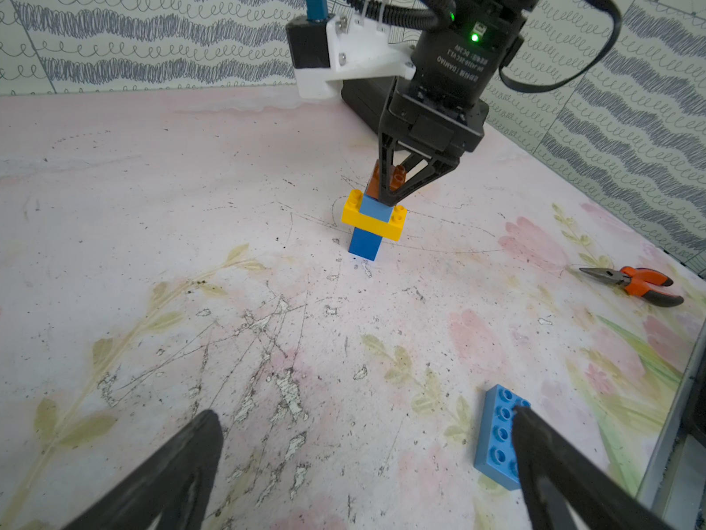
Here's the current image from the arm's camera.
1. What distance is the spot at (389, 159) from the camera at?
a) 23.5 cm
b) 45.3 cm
a
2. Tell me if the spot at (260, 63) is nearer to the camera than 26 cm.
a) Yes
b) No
b
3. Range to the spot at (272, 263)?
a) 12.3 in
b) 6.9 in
a
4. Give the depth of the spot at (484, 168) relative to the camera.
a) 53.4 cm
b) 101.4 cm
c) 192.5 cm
a
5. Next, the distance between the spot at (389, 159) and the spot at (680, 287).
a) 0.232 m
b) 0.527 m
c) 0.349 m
b
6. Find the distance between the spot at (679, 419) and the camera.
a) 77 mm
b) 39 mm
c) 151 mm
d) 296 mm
d
